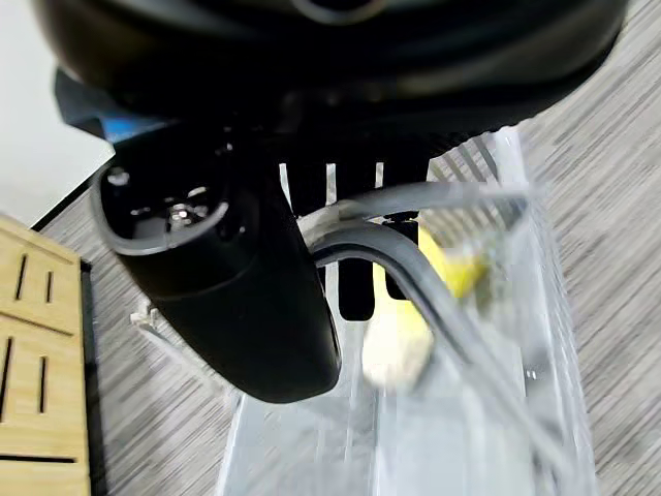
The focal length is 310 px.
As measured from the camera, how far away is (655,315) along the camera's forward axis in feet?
1.656

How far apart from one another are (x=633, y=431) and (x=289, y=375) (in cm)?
63.1

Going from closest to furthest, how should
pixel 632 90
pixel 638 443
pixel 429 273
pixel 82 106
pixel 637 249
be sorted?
1. pixel 82 106
2. pixel 429 273
3. pixel 638 443
4. pixel 637 249
5. pixel 632 90

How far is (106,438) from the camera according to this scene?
898 millimetres

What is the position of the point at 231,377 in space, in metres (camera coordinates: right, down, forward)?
(-0.022, 0.027, 0.070)

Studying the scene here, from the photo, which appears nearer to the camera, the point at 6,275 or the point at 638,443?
the point at 638,443

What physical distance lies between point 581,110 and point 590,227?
1.217 feet

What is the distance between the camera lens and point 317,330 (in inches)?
2.72

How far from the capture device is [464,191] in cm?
10.2

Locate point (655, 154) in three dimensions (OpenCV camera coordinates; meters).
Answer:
(0.684, -0.217, 0.644)

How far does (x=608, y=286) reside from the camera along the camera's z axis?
0.557m

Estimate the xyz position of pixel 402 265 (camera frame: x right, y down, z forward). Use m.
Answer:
(0.021, 0.002, 0.092)

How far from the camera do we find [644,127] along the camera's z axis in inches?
26.96

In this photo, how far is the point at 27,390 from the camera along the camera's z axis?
817 millimetres

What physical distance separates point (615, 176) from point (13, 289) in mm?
1738

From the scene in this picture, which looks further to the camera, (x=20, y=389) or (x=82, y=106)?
(x=20, y=389)

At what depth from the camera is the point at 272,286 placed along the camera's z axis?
5.6 centimetres

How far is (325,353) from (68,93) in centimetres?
7.0

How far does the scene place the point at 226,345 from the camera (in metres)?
0.062

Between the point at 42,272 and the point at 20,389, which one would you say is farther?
the point at 42,272

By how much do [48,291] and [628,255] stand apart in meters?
1.716

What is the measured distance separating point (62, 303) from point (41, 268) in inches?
7.67

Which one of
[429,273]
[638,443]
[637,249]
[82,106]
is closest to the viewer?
[82,106]
